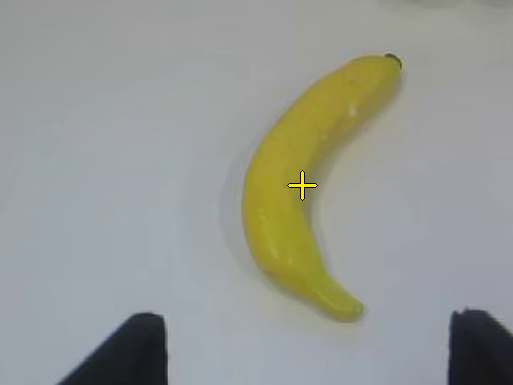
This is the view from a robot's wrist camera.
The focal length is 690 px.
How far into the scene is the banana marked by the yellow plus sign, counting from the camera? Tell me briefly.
Roughly 40.0 centimetres.
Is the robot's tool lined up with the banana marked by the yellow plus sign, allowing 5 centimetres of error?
No
